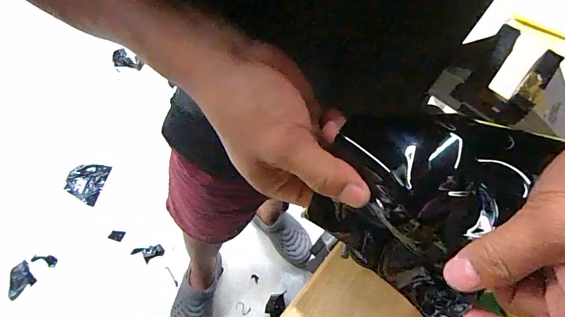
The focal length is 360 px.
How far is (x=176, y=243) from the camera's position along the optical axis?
1199 mm

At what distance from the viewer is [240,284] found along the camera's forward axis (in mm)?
1122

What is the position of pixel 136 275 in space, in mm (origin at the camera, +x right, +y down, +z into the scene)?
(-459, 366, 1122)

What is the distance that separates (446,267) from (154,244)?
1.150 metres

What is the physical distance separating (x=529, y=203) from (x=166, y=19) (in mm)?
218

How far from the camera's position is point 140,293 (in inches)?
43.47

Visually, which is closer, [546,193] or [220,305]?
[546,193]

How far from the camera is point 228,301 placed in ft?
3.604

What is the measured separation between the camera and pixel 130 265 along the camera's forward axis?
1133 millimetres

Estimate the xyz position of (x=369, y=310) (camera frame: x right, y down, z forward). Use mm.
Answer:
(79, 139, 326)

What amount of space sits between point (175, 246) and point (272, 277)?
1.116ft

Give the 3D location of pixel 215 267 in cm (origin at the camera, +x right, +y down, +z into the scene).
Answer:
(-20.4, 33.5, 109.3)

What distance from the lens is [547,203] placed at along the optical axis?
0.471ft

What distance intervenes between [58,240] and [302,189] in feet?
4.001

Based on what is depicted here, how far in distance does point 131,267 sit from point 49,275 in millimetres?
254

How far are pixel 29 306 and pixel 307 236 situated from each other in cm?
87.2

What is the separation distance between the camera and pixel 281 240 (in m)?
1.137

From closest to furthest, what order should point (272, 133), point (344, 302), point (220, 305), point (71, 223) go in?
point (272, 133), point (344, 302), point (220, 305), point (71, 223)

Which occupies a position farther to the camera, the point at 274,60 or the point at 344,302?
the point at 344,302

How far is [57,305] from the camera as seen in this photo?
108.7 cm

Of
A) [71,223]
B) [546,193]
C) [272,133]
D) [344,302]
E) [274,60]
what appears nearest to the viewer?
[546,193]

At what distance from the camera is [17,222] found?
125.8 centimetres

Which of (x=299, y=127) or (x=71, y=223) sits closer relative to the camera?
(x=299, y=127)
